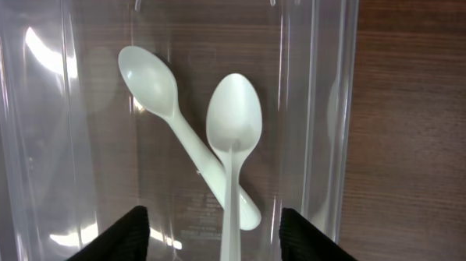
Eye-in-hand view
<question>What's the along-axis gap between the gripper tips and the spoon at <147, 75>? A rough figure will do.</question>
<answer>0.10m or so.</answer>
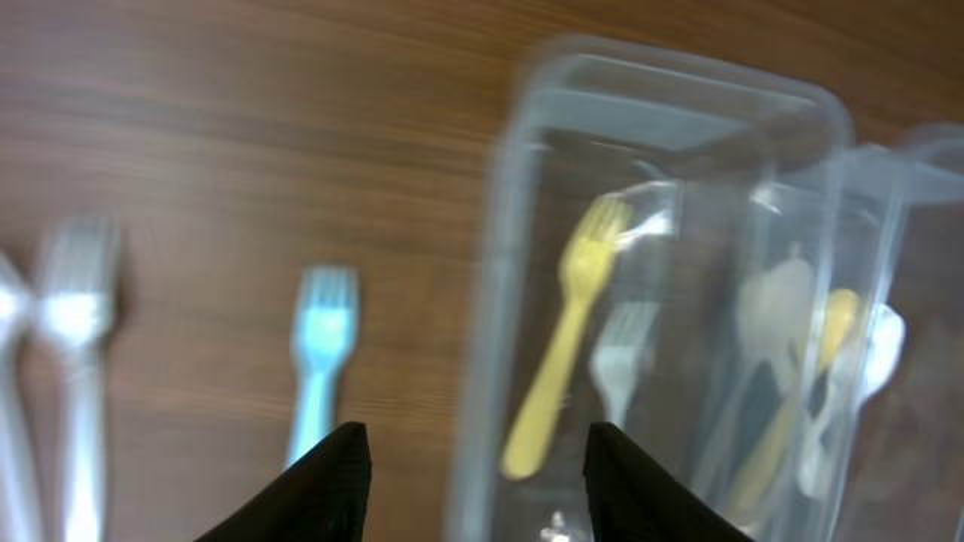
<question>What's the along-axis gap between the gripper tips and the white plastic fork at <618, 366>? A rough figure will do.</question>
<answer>0.16m or so.</answer>
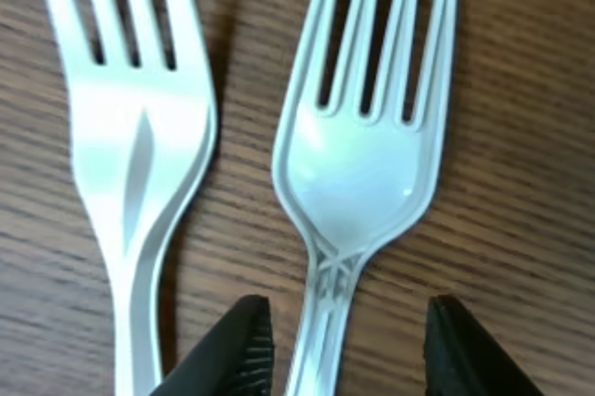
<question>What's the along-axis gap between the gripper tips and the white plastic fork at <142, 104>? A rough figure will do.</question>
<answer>0.03m or so.</answer>
